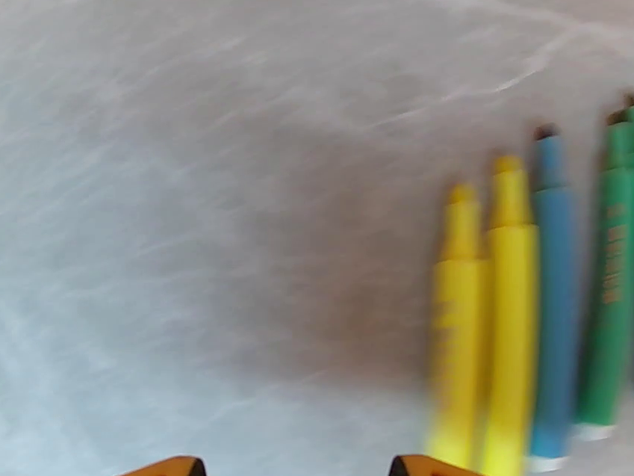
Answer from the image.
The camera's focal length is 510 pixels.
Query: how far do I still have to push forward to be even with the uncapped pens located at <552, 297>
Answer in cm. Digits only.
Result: 6.0
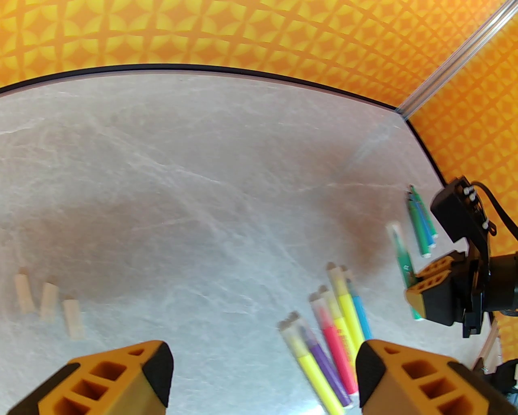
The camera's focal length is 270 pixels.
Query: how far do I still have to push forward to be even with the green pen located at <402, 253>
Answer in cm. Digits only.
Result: 15.1
